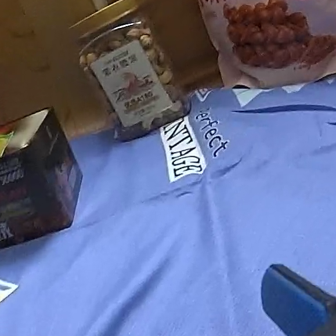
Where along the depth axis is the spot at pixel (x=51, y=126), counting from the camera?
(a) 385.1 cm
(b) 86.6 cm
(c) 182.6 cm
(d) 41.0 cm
(d)
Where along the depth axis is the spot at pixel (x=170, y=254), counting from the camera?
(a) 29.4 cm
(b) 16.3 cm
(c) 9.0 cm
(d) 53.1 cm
(a)
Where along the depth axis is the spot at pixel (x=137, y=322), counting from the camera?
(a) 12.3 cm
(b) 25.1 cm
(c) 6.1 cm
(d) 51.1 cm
(b)
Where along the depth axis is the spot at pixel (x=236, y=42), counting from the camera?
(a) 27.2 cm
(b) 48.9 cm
(b)
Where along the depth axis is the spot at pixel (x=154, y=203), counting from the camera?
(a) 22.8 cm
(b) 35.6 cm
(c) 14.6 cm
(b)
